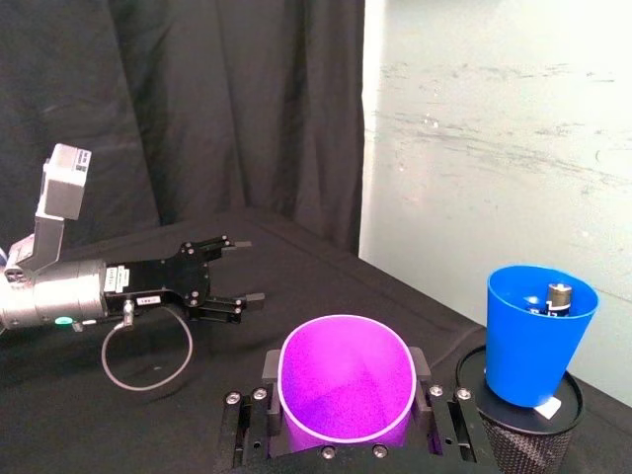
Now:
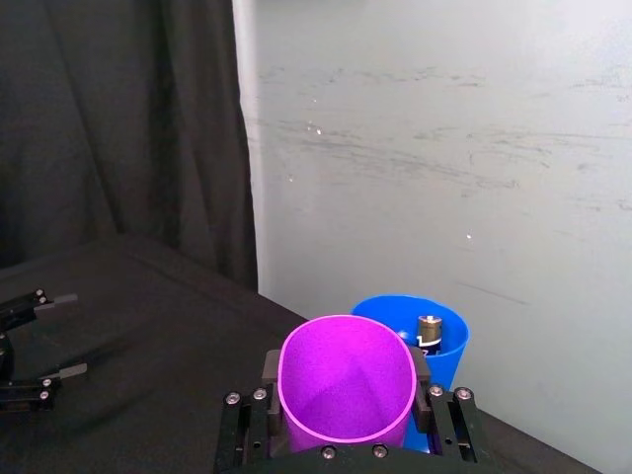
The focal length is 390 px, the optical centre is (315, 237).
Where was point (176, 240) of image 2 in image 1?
[291, 217]
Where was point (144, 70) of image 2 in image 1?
[284, 64]
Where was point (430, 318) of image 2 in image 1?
[560, 286]
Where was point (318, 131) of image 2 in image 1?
[435, 124]
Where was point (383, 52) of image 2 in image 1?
[512, 49]
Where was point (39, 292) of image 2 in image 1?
[224, 237]
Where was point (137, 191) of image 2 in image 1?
[266, 170]
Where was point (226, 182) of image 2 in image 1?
[341, 167]
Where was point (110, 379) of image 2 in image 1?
[258, 317]
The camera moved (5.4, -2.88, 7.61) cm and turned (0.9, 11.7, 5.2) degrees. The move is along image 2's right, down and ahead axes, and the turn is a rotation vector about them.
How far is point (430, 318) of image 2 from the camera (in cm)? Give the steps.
Match in image 1: (560, 286)
Lens distortion: small
Without the rotation = (560, 286) rotated by (-0.9, -11.7, -5.2) degrees = (464, 270)
Shift in y = 270 − 318 = -48 px
Pixels from centre = 270 − 237 = 33 px
Depth = (focal length × move down − pixels from centre × move ahead) ÷ shift = (390 × (-2.88) − 33 × 7.61) ÷ (-48) = (-1123.2 − 251.13) ÷ (-48) = -1374.33 ÷ (-48) = 28.6 cm
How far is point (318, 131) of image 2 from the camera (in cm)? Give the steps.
Match in image 1: (435, 124)
Lens distortion: small
Without the rotation = (435, 124) rotated by (-0.9, -11.7, -5.2) degrees = (342, 128)
Shift in x = 342 − 318 = 24 px
Pixels from centre = 342 − 315 = 27 px
Depth = (focal length × move right − pixels from centre × move ahead) ÷ shift = (390 × 5.4 − 27 × 7.61) ÷ 24 = (2106 − 205.47) ÷ 24 = 1900.53 ÷ 24 = 79.2 cm
